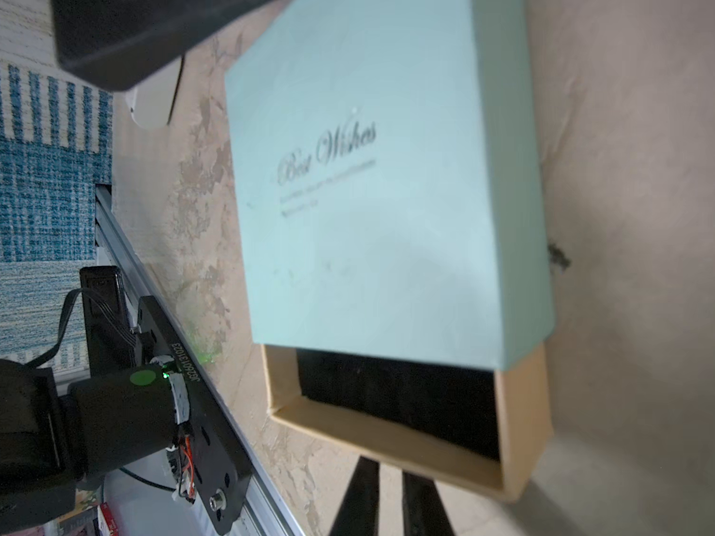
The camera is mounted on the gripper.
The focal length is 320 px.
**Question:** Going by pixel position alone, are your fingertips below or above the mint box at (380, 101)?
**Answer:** In the image, the fingertips are below the mint box at (380, 101).

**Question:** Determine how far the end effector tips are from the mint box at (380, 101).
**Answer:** Distance is 9.1 cm.

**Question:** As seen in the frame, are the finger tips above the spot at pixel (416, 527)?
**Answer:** Yes.

